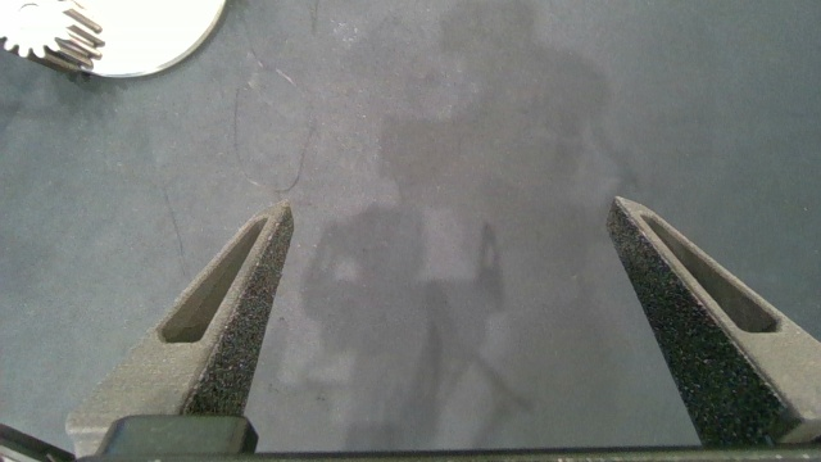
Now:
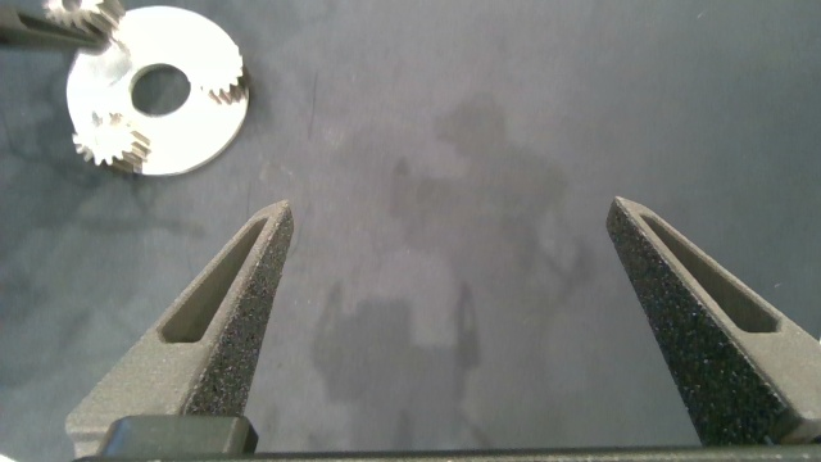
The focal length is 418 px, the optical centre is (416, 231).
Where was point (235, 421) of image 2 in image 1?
on the gripper
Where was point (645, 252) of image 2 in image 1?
on the gripper
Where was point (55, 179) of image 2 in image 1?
out of view
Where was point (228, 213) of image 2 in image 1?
[211, 130]
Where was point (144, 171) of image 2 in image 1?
[96, 70]
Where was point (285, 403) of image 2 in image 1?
[288, 360]
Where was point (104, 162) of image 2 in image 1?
[32, 53]
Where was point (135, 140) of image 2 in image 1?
[73, 23]
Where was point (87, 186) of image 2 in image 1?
[24, 87]
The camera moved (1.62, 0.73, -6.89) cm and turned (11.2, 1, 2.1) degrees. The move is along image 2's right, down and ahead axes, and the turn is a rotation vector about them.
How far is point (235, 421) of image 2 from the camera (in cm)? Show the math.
In image 1: it moves with the camera, so can't triangulate
Depth ≈ 6.3 cm
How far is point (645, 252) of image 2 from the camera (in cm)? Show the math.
In image 1: it moves with the camera, so can't triangulate
Depth ≈ 10.4 cm
